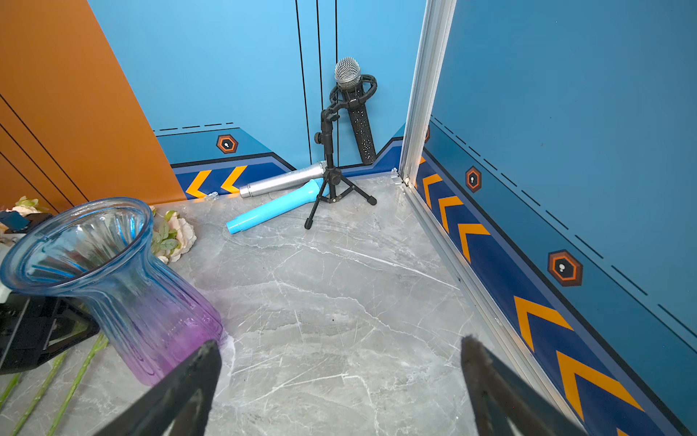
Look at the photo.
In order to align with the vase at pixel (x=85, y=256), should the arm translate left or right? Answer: left
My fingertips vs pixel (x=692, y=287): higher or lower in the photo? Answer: lower
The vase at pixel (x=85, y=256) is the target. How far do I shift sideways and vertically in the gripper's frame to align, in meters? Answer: 0.250 left and 0.054 down
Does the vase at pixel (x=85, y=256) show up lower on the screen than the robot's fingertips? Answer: no
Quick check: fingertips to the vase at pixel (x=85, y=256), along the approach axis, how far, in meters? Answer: 0.130
